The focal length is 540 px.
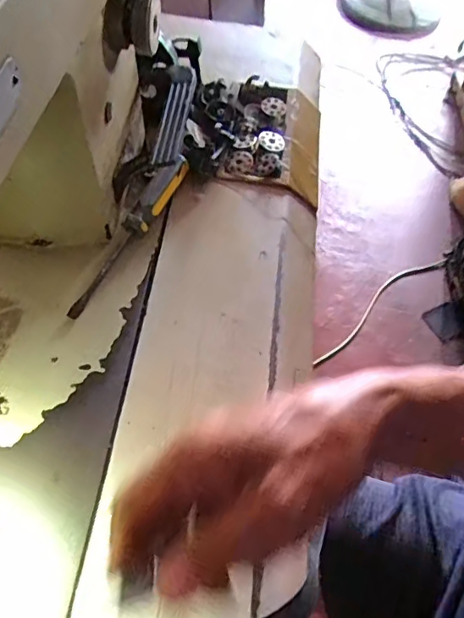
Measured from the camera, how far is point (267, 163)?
474 millimetres

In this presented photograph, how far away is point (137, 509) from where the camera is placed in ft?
0.764

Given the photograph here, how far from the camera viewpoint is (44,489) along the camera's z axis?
0.311m

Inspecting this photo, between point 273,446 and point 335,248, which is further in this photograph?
point 335,248

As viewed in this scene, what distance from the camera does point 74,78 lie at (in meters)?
0.305

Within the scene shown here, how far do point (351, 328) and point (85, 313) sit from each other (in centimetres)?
108.8

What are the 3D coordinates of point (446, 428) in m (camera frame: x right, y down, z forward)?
(0.115, 0.064, 0.287)

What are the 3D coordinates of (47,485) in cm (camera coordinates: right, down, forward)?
(-10.7, 10.3, 31.2)

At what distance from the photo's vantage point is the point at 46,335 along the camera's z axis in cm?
36.4

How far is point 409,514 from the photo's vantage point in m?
0.461

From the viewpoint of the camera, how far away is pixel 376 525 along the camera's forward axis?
0.461 m

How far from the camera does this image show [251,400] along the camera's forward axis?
0.351 m

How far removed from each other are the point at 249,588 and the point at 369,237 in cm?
132.8

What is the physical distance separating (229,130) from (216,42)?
0.167 metres

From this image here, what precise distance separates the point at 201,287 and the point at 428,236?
1266 mm

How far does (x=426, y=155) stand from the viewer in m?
1.769

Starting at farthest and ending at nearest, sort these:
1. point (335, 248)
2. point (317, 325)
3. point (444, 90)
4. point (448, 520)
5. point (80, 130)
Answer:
point (444, 90), point (335, 248), point (317, 325), point (448, 520), point (80, 130)

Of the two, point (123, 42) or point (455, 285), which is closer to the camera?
point (123, 42)

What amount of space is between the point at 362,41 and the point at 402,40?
274 millimetres

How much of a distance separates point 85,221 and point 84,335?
89 mm

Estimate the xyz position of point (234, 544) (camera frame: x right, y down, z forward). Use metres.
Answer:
(0.001, 0.096, 0.220)

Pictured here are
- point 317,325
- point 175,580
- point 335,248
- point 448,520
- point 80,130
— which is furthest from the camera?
point 335,248

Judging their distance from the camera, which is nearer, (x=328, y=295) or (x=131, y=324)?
(x=131, y=324)
